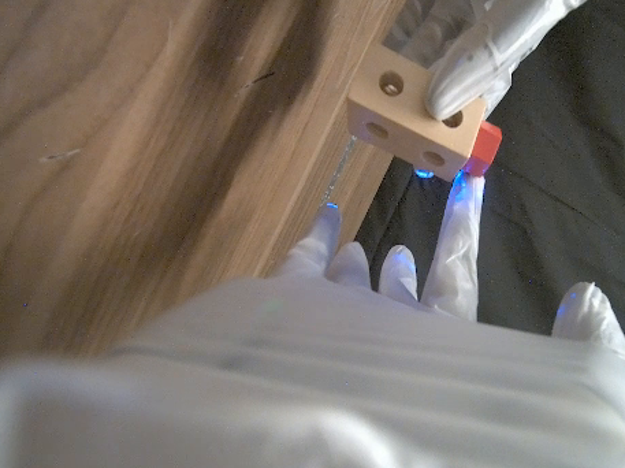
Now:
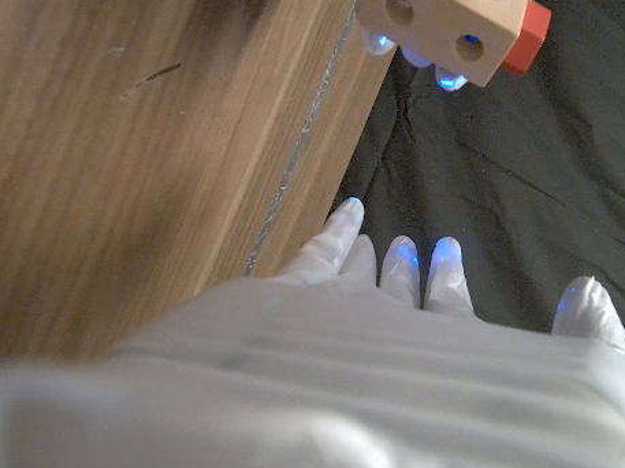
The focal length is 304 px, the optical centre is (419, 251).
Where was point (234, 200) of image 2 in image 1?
[294, 196]
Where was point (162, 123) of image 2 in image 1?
[255, 125]
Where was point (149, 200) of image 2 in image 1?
[238, 187]
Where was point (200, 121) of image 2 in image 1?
[279, 125]
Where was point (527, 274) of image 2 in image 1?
[554, 289]
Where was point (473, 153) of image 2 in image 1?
[503, 170]
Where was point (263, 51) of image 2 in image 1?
[329, 71]
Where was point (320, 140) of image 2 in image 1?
[364, 151]
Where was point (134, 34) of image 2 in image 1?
[248, 55]
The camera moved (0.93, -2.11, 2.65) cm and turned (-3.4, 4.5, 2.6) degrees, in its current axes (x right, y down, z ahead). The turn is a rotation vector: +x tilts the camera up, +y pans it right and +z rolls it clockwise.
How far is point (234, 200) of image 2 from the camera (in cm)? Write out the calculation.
In image 1: (294, 196)
Lens distortion: small
Corrected for the turn = (294, 196) rotated by (3.4, -4.5, -2.6) degrees = (260, 181)
Disparity in x = 260 - 234 = 26 px
Pixels from centre = 260 - 419 = -159 px
Depth = (focal length × move right - pixels from centre × move ahead) / disparity = (304 × 0.93 - (-159) × 2.65) / 26 = (282.72 - (-421.35)) / 26 = 704.07 / 26 = 27.1 cm
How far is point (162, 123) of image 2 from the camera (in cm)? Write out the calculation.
In image 1: (255, 125)
Lens distortion: small, but non-square pixels can throw off triangulation
Estimated depth ≈ 16.6 cm
